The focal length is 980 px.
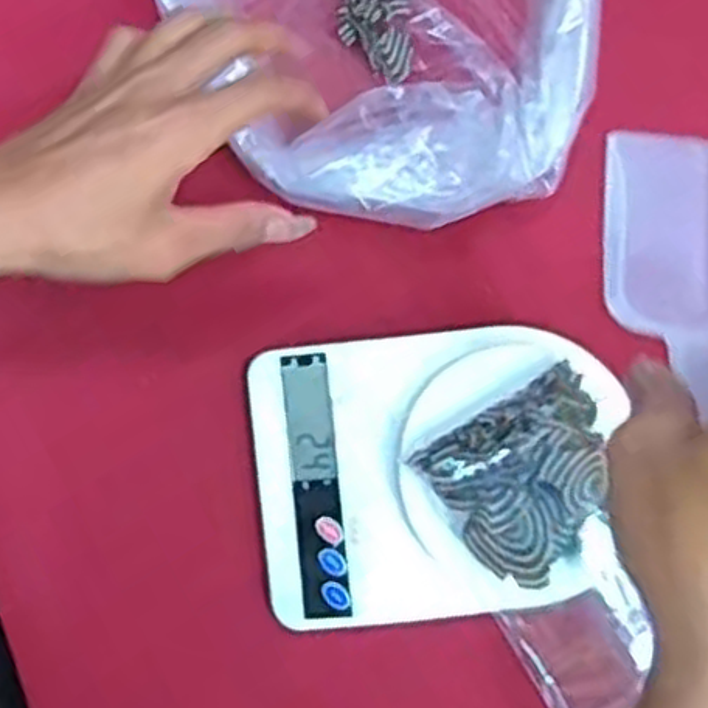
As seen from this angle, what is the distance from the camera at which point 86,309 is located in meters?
0.484

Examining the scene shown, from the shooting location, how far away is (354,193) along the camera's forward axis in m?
0.465

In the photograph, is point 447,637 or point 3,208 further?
point 447,637

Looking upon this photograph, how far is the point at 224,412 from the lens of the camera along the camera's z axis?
1.622 feet

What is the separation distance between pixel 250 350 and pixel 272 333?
0.045ft

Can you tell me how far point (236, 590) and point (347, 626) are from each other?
0.177 feet

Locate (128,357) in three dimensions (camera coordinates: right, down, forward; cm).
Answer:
(-11.4, 0.2, 49.0)

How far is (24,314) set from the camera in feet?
1.567

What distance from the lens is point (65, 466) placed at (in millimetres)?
487

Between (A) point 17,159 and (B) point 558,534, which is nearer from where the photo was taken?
(A) point 17,159

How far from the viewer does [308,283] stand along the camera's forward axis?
496 mm

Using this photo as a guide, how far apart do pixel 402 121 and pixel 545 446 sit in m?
0.163

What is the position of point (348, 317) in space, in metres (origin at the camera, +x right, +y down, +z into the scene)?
(-0.003, -0.019, 0.499)

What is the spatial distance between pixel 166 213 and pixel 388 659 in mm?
236

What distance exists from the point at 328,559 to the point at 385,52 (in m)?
0.254

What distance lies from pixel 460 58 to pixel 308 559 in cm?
25.7

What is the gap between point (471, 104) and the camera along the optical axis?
0.471 meters

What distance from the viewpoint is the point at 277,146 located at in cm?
46.5

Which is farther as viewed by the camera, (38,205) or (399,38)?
(399,38)

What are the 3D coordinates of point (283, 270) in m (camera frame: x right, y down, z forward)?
(-0.036, -0.042, 0.495)

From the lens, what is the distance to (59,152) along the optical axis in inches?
14.01
